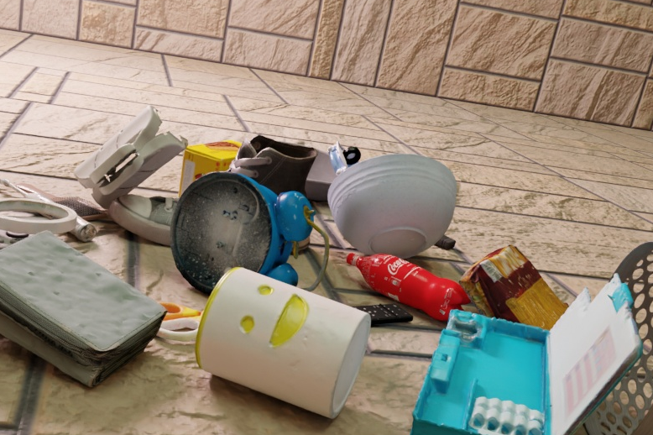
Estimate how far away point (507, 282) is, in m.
0.748
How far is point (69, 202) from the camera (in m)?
0.902
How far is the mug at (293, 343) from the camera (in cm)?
56.5
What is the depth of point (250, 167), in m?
0.821
